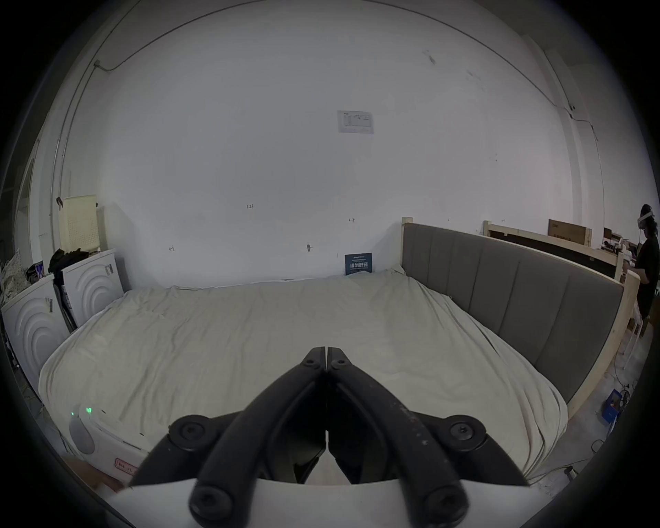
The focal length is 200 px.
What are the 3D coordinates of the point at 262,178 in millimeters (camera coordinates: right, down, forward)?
(-399, -510, 1037)

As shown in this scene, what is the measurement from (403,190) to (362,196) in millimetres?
280

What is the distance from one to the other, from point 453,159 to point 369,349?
1418mm

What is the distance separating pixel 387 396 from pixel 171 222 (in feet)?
4.905

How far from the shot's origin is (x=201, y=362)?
44.7 centimetres

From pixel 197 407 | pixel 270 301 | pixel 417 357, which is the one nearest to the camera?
pixel 197 407

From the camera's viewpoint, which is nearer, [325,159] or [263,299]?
[263,299]

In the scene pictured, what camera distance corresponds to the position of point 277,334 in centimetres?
60.9

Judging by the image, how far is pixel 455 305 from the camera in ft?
2.006

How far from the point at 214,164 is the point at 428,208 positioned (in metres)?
1.427

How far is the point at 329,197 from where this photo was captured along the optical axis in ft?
3.656

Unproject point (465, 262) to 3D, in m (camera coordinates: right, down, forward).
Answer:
(0.486, -0.007, 0.591)

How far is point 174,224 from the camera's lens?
3.362 feet

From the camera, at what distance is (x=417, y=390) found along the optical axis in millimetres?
363

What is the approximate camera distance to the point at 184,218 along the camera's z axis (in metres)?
1.026

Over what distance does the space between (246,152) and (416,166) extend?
1077mm

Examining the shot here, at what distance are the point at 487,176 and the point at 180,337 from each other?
2183mm

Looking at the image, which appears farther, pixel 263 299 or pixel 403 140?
pixel 403 140

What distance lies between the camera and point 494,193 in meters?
1.204

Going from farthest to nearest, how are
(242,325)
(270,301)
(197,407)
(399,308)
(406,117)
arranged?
1. (406,117)
2. (270,301)
3. (399,308)
4. (242,325)
5. (197,407)

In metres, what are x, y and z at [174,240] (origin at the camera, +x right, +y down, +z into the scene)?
(-1.065, -0.167, 1.050)

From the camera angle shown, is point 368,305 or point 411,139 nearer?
point 368,305

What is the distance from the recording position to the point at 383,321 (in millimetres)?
644
